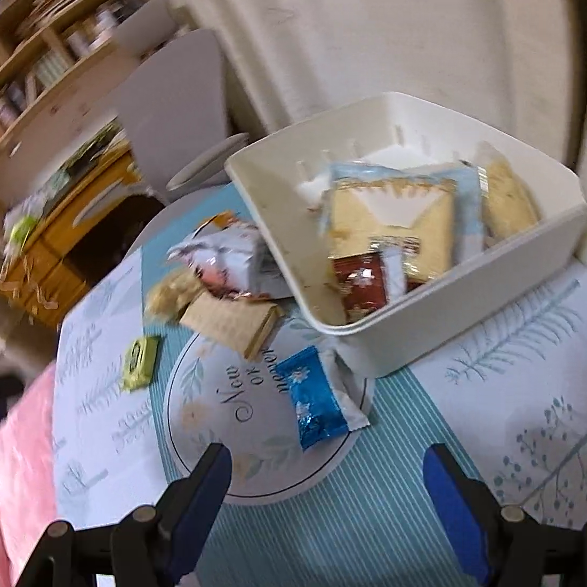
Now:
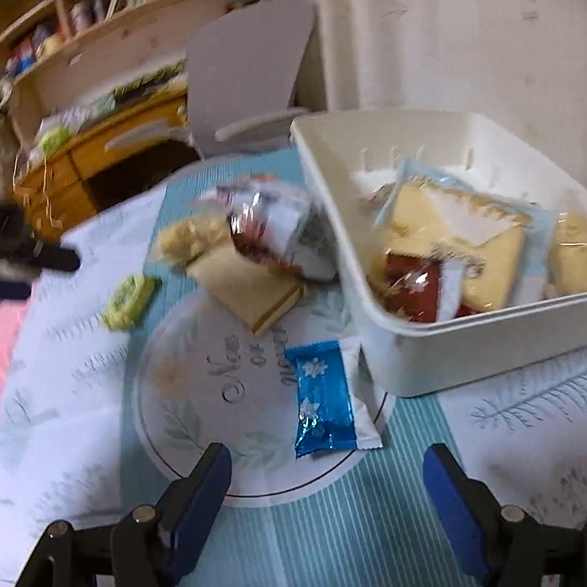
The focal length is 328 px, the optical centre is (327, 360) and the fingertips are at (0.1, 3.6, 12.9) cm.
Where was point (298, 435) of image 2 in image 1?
[300, 432]
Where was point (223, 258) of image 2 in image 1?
[205, 303]
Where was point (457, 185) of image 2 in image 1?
[382, 174]
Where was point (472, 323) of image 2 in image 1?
[415, 298]
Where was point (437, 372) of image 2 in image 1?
[403, 348]
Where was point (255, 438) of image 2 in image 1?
[270, 444]
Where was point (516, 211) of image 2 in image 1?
[440, 179]
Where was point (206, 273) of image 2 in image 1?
[196, 319]
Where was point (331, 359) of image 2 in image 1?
[311, 363]
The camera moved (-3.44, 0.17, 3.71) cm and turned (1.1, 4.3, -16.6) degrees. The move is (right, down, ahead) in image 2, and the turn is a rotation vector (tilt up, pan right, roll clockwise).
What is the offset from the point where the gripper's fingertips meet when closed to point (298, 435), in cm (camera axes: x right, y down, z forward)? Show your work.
Same point in image 1: (300, 432)
Lens distortion: small
With the camera's turn undone = (300, 432) rotated by (-1.1, -4.3, 16.6) degrees = (254, 425)
Shift in x = 254 - 298 = -44 px
Pixels from centre = 254 - 327 = -73 px
Depth = (focal length * move right - pixels from centre * move ahead) / shift = (328 * (-3.44) - (-73) * 3.71) / (-44) = (-1128.32 - (-270.83)) / (-44) = -857.49 / (-44) = 19.5 cm
Right of the camera = (x - centre x) * depth / focal length = (298 - 327) * 19.5 / 328 = -1.7 cm
Down from the camera = (y - centre y) * depth / focal length = (435 - 360) * 19.5 / 328 = 4.5 cm
From the fingertips = (right, down, depth) - fingertips = (-1.7, 4.5, 19.5) - (0.1, 3.6, 12.9) = (-1.8, 0.9, 6.6) cm
Between the fingers? no
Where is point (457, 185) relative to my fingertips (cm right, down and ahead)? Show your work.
Same point in image 1: (382, 174)
Lens distortion: too large to triangulate
Depth ≈ 23.5 cm
Right of the camera ≈ 11.2 cm
Down from the camera ≈ -15.0 cm
From the fingertips = (right, down, depth) - fingertips = (11.2, -15.0, 23.5) - (0.1, 3.6, 12.9) = (11.1, -18.6, 10.6) cm
Between the fingers? no
